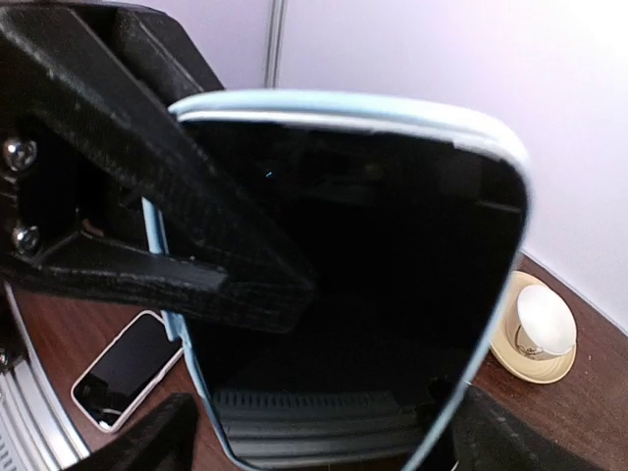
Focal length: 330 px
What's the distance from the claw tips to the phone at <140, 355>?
32.9 centimetres.

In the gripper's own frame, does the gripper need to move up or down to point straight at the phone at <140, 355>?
Down.

